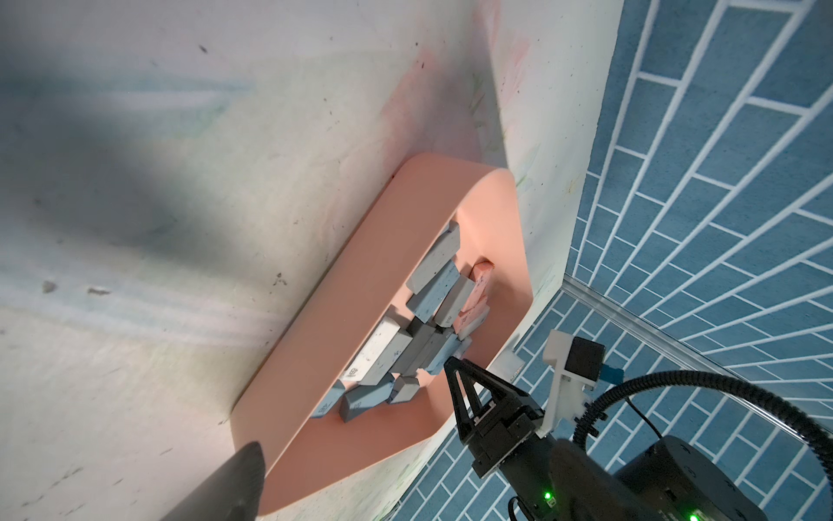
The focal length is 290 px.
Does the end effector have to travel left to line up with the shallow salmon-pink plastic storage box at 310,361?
yes
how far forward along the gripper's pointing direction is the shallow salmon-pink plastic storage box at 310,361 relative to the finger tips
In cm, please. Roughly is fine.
3
